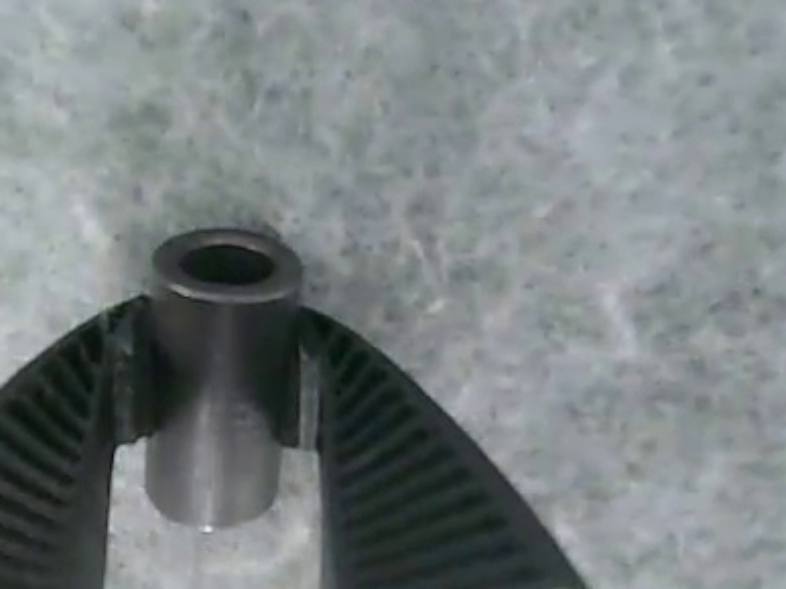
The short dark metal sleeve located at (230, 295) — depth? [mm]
105
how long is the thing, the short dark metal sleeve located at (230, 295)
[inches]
1.5
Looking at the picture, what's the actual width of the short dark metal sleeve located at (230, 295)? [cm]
1.8
